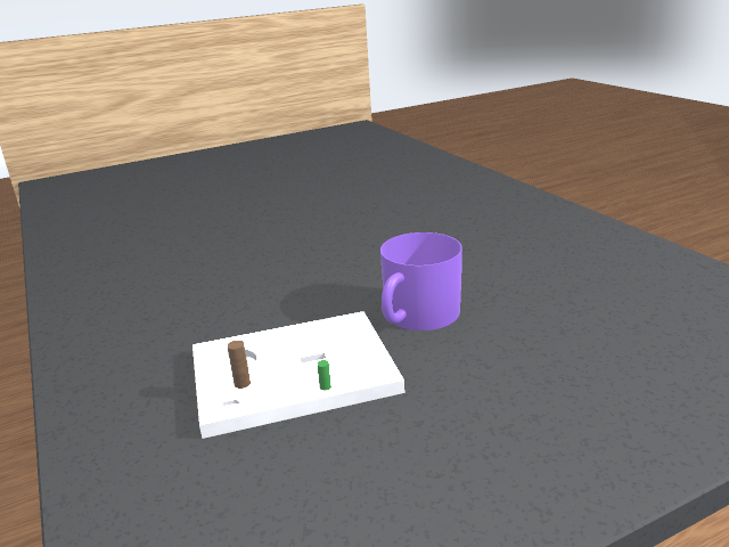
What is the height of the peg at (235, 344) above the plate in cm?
4 cm

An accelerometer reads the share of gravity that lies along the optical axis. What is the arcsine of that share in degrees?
26 degrees

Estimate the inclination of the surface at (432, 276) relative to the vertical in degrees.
1 degree

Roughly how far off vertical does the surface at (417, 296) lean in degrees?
2 degrees

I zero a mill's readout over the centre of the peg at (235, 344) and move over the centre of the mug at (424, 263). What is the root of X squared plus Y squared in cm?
21 cm

